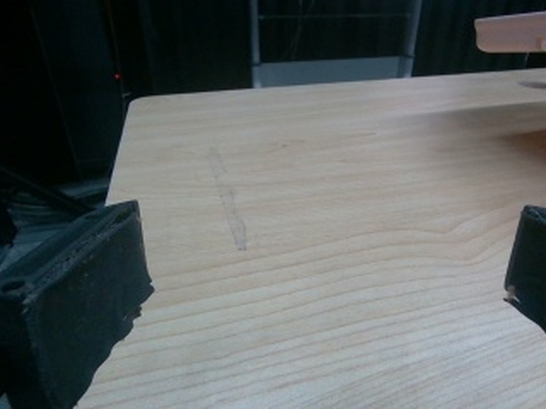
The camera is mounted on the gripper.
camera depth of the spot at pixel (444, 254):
8.6 inches
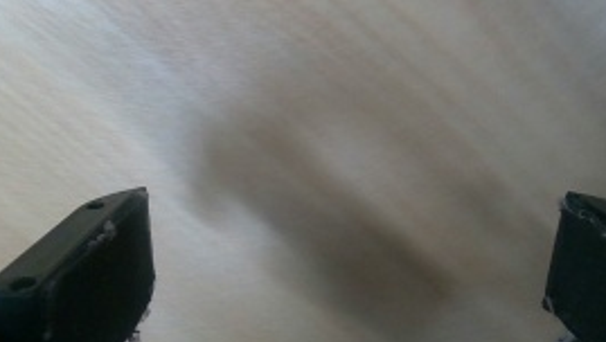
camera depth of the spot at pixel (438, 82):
4.3 inches
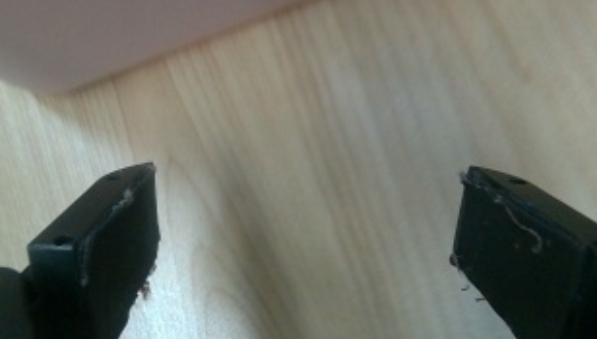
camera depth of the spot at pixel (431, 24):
6.2 inches
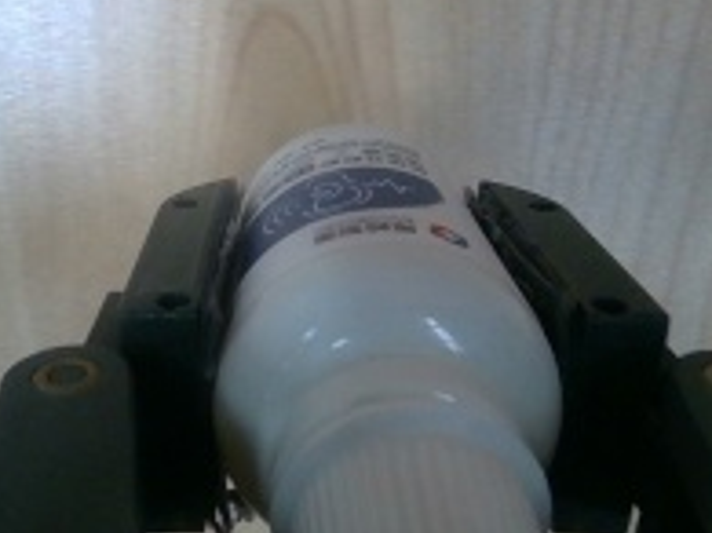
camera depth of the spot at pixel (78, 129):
5.1 inches
